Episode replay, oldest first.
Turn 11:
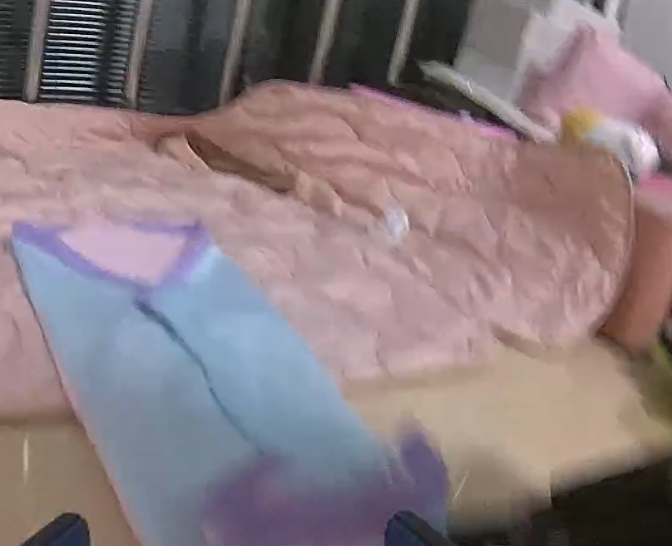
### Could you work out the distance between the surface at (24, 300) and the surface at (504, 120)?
0.657 m

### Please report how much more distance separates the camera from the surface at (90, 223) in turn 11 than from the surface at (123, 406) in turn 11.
0.219 m

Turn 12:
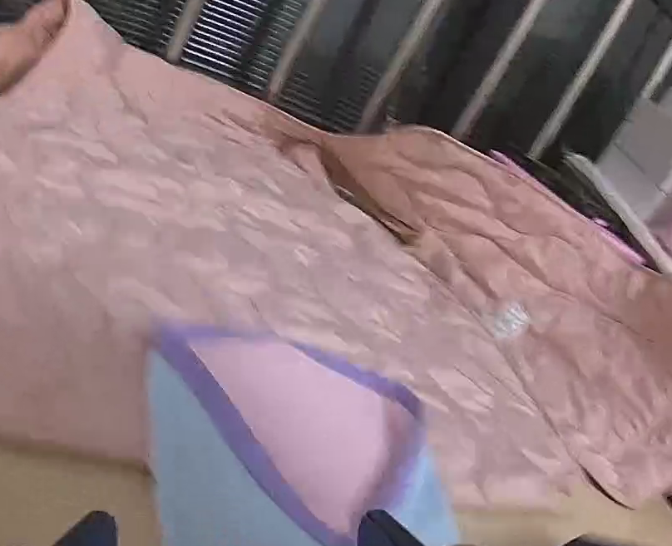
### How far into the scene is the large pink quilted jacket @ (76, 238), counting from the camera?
0.345 m

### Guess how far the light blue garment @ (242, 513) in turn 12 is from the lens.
0.225 m

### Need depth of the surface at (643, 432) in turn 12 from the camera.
0.511 m

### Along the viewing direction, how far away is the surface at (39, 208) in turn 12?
0.355 m

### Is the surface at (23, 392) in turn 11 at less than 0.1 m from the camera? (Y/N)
N

